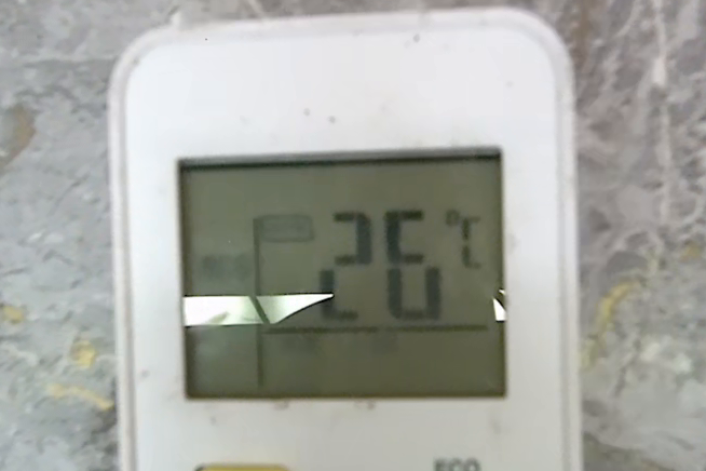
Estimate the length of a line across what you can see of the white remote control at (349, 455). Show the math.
True size ≈ 5.3 cm
Endpoints: (122, 461), (578, 450)
Apparent size = √((578 - 122)² + (461 - 450)²) = 456 px
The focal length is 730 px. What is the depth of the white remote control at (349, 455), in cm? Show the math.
Depth = focal length × true size / apparent size = 730 × 5.3 / 456 = 8.5 cm
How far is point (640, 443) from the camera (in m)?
0.097
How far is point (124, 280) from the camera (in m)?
0.087
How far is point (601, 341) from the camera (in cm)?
9.8
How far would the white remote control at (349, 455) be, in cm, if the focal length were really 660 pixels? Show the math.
Depth = focal length × true size / apparent size = 660 × 5.3 / 456 = 7.7 cm
